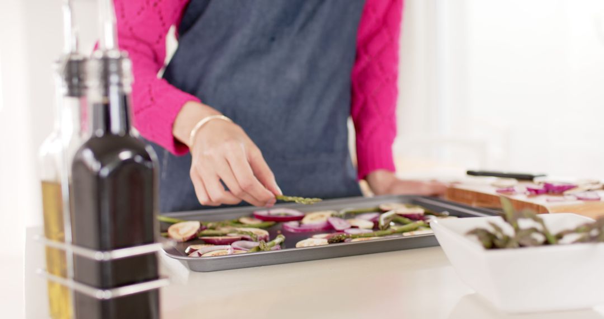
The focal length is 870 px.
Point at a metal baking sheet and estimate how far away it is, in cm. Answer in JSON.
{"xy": [314, 251], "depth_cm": 97.0}
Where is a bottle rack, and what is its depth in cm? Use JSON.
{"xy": [104, 257], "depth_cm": 70.8}
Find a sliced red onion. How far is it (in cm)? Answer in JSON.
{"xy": [279, 215], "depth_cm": 117.9}
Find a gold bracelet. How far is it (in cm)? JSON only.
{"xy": [203, 123], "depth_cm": 111.5}
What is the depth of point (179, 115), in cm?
116.7
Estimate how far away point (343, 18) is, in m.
1.424
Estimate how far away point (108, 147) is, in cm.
71.3
